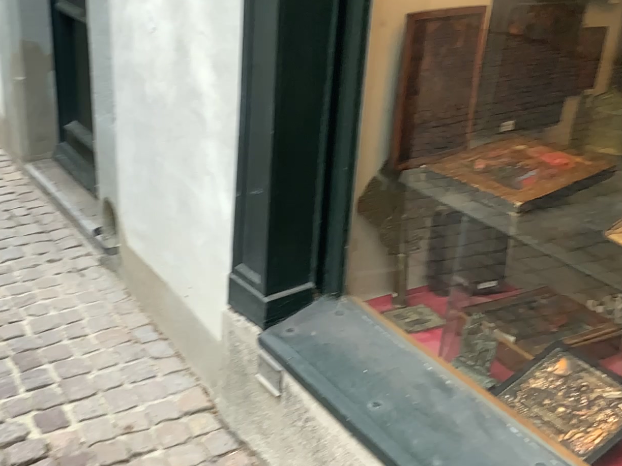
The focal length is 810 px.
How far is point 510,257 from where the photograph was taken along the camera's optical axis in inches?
74.0

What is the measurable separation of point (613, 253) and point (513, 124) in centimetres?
75

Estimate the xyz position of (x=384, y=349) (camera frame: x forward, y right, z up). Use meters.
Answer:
(1.93, 0.17, -0.28)

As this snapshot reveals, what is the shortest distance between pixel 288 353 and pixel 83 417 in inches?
28.1

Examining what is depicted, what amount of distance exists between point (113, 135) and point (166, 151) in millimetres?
663

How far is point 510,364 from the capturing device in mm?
1930

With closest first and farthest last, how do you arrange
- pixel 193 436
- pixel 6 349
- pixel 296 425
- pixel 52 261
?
pixel 296 425 < pixel 193 436 < pixel 6 349 < pixel 52 261

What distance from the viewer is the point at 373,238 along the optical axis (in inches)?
84.3

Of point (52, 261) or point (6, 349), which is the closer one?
point (6, 349)

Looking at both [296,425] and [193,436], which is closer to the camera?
[296,425]

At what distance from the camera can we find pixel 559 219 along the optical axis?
1708 mm

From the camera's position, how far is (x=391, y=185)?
6.84 ft

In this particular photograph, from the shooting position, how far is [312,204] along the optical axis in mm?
2018

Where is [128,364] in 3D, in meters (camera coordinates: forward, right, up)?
(2.55, -0.58, -0.42)

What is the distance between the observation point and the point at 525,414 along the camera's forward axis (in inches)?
67.6

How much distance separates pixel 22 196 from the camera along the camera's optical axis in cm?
380

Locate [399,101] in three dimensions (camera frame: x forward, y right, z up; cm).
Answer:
(199, 21, 31)

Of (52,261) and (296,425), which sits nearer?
(296,425)

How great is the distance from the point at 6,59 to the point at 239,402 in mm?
2692

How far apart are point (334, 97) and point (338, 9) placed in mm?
197

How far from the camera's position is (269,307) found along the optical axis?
2.09 m

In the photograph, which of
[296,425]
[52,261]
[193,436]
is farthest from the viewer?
[52,261]

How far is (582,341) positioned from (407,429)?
1.72 ft
